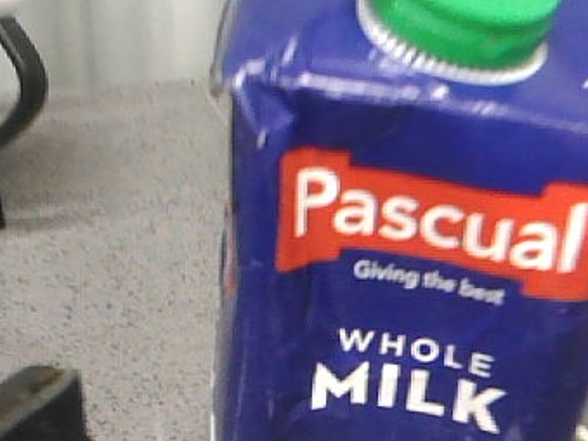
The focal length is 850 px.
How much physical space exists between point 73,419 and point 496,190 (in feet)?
0.226

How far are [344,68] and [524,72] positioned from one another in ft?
0.095

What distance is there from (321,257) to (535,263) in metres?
0.035

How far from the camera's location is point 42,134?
0.524m

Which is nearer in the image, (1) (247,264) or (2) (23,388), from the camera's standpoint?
(2) (23,388)

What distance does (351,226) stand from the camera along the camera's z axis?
0.138m

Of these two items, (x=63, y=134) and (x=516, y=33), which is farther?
(x=63, y=134)

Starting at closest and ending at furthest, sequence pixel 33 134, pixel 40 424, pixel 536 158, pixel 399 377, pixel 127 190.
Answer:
pixel 40 424 → pixel 536 158 → pixel 399 377 → pixel 127 190 → pixel 33 134

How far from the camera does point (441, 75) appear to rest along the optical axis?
0.128m

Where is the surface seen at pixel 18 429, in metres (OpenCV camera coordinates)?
(-0.031, 0.023, 0.100)

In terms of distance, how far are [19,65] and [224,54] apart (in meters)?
0.286

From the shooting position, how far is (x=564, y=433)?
0.510 feet

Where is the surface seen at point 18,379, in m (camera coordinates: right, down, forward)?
(-0.034, 0.020, 0.111)

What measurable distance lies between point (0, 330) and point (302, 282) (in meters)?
0.261

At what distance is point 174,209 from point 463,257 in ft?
1.113

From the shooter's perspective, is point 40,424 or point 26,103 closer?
point 40,424

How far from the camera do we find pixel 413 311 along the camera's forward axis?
0.478 feet

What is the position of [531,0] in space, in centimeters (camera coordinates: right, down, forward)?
(3.7, -3.4, 13.1)

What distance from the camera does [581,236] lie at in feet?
0.432

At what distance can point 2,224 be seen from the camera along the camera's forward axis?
1.432 ft

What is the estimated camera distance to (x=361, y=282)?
0.144 meters

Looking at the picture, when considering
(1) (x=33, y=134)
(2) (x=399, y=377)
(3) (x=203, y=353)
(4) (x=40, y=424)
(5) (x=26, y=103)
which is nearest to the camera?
(4) (x=40, y=424)

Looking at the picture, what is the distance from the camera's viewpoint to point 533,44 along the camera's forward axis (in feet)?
0.432
